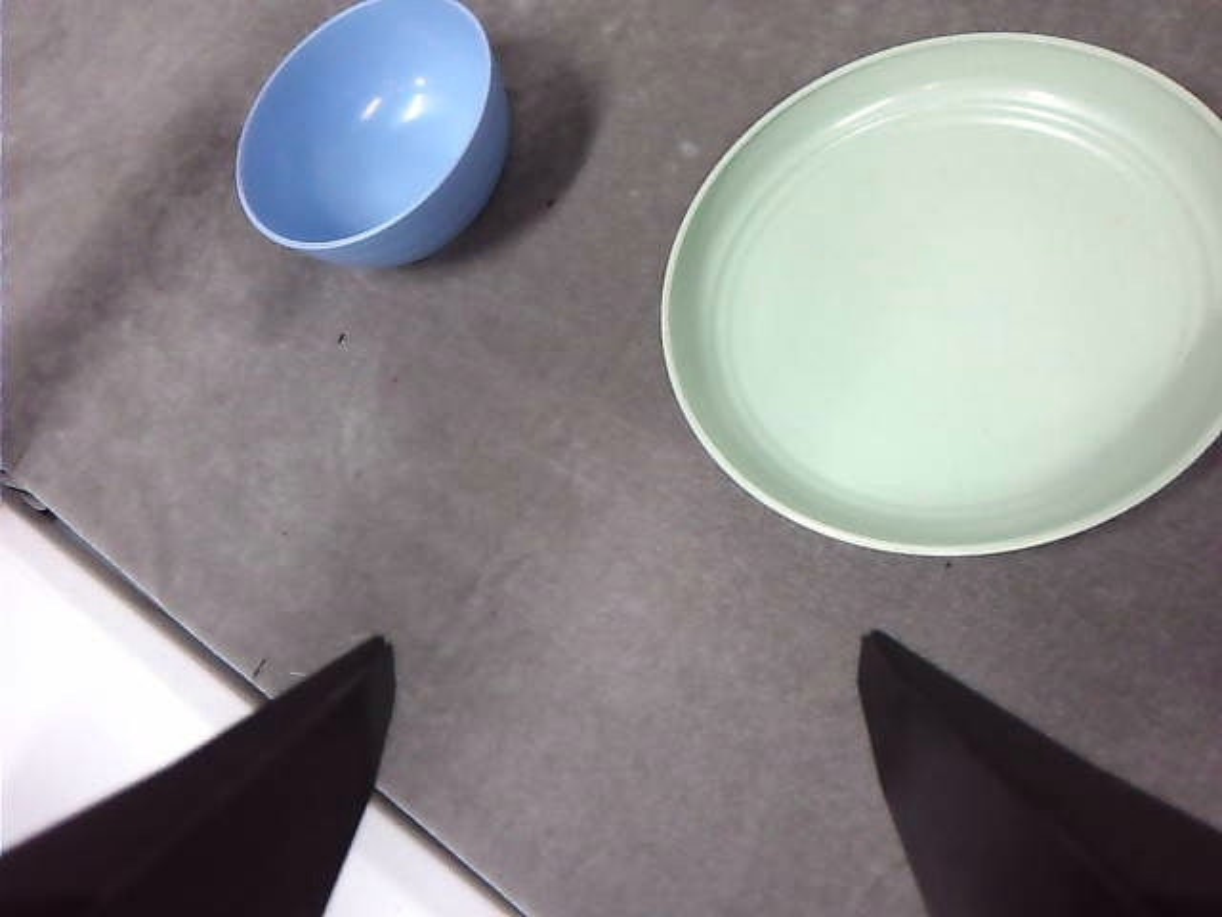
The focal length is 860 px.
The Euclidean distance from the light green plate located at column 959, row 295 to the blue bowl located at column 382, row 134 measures 30 centimetres.
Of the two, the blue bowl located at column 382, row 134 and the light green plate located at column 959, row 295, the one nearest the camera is the light green plate.
